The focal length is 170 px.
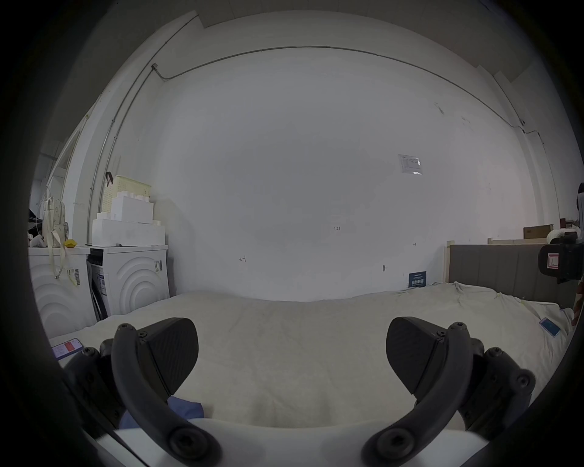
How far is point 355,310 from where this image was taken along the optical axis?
81.5 cm

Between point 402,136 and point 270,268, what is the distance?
4.956ft

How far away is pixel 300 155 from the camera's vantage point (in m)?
1.160

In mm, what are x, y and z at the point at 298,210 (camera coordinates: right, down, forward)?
(42, -157, 1141)

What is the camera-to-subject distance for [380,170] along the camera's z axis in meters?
1.122

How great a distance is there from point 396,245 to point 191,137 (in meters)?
1.919

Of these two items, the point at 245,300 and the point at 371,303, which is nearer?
the point at 371,303

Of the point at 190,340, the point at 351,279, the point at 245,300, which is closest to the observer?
the point at 190,340

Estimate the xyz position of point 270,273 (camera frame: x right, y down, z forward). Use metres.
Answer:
(-0.147, 0.265, 1.126)

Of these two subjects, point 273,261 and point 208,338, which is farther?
point 273,261

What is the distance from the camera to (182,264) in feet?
3.851

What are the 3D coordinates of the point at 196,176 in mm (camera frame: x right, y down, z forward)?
(-775, -465, 1205)

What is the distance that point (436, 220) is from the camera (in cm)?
107.5

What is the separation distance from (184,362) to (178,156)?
66.75 inches

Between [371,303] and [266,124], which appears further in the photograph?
[266,124]

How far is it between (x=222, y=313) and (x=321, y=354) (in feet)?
1.791

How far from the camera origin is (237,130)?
120.2cm

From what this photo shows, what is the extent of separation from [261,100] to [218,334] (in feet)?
5.534

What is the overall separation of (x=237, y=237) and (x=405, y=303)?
3.736 feet

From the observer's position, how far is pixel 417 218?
1089 mm

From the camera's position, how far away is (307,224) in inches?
44.57

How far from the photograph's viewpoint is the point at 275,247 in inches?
44.69

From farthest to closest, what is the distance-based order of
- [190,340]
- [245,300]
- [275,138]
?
[275,138] > [245,300] > [190,340]
